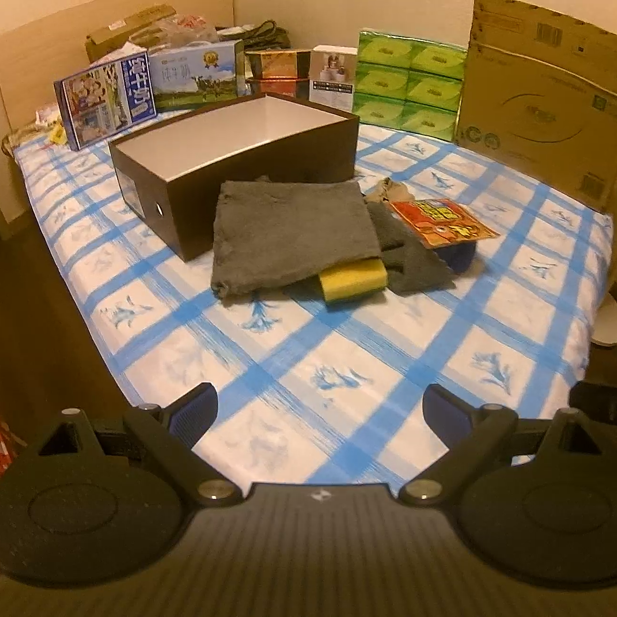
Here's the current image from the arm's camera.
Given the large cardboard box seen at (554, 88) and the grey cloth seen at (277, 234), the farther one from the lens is the large cardboard box.
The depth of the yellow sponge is 37 cm.
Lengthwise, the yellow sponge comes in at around 7 cm.
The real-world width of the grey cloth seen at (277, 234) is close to 18 cm.
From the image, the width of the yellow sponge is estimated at 4 cm.
